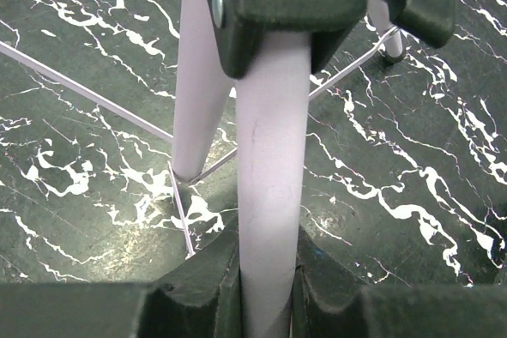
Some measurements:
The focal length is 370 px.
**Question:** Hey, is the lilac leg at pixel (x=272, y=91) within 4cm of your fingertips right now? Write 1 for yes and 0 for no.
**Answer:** 0

